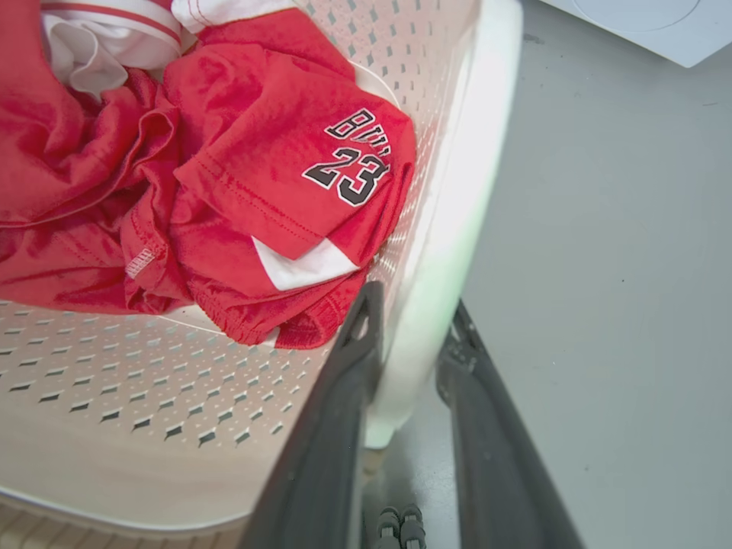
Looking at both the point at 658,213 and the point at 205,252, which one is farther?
the point at 658,213

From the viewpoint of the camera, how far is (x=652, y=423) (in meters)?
0.379

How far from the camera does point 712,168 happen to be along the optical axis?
38.2cm

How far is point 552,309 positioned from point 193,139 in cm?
36.6

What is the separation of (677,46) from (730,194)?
0.177 m

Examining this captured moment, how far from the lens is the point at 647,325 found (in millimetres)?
384

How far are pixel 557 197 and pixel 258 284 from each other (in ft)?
1.086

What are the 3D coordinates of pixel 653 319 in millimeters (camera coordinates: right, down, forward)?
(317, 50, 384)

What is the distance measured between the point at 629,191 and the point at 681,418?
0.851 feet

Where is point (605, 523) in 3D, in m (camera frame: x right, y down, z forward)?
(0.256, 0.268, 0.374)

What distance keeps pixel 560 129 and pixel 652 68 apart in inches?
5.21

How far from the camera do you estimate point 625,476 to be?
0.377 meters

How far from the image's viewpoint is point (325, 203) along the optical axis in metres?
0.231

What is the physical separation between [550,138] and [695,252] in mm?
209

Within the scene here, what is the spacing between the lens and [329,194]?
9.08 inches

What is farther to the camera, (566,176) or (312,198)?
(566,176)

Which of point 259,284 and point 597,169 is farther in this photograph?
point 597,169

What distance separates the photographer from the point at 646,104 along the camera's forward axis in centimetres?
38.9

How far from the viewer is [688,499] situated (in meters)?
0.371

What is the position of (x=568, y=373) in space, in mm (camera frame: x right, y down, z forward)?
(218, 107, 387)

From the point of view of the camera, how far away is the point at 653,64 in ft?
1.274
